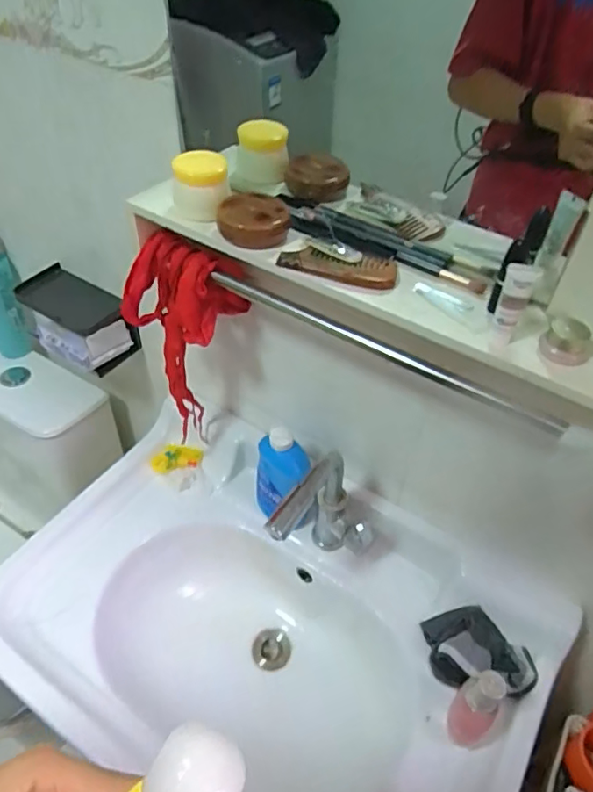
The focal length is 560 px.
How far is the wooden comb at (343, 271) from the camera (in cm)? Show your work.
Endpoints: (278, 256), (397, 279)
Real size ≈ 12.1 cm
Size in pixels = √((397 − 278)² + (279 − 256)²) = 121 px
Distance from the camera = focal length × real size ÷ size in pixels = 560 × 12.1 ÷ 121 = 56.0 cm
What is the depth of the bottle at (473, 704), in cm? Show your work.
Endpoints: (493, 670), (458, 745)
Real size ≈ 9.5 cm
Size in pixels = √((493 − 458)² + (745 − 670)²) = 83 px
Distance from the camera = focal length × real size ÷ size in pixels = 560 × 9.5 ÷ 83 = 64.1 cm
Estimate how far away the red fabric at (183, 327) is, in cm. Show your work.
Endpoints: (242, 272), (182, 426)
Real size ≈ 22.6 cm
Size in pixels = √((242 − 182)² + (426 − 272)²) = 165 px
Distance from the camera = focal length × real size ÷ size in pixels = 560 × 22.6 ÷ 165 = 76.7 cm
